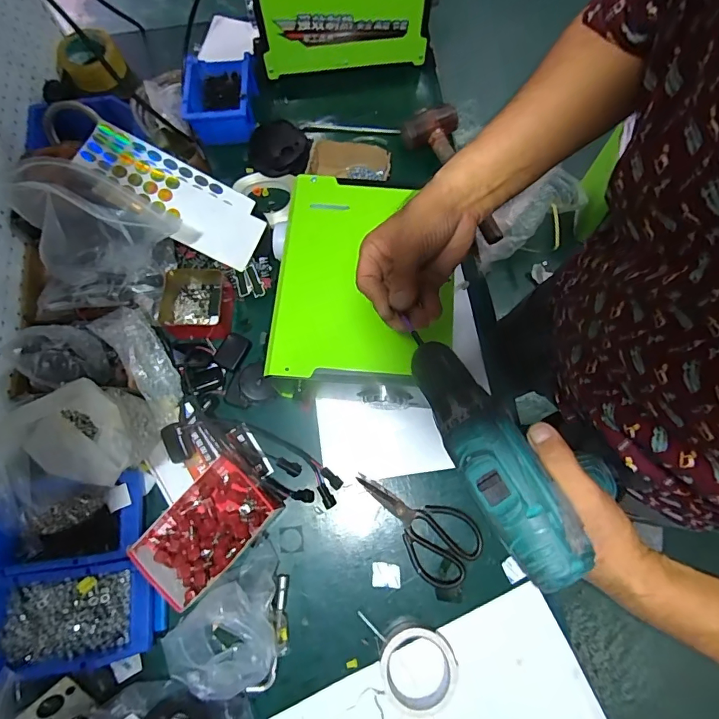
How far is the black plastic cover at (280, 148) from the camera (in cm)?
79.1
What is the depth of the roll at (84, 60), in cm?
84.6
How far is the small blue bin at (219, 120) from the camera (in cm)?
79.7
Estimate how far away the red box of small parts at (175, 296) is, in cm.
69.9
